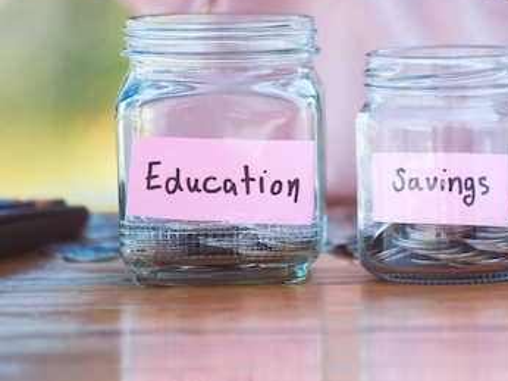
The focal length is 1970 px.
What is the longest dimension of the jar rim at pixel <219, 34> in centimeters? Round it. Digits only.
7
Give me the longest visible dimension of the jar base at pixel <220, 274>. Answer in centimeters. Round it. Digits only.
6
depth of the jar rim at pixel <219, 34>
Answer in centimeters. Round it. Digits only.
74
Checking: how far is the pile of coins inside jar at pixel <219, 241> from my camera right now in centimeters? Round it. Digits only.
73
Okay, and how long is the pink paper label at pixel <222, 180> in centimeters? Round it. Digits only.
7
